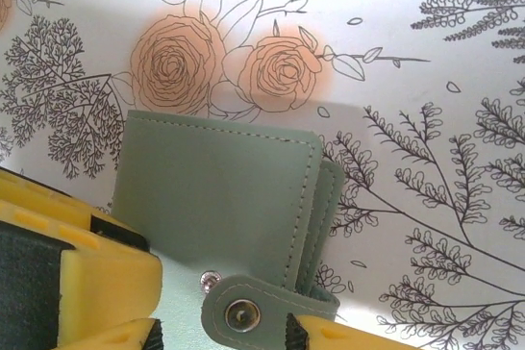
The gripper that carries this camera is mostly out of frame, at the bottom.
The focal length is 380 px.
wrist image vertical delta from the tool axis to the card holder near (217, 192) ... Up 0.8 inches
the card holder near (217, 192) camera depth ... 4.7 inches
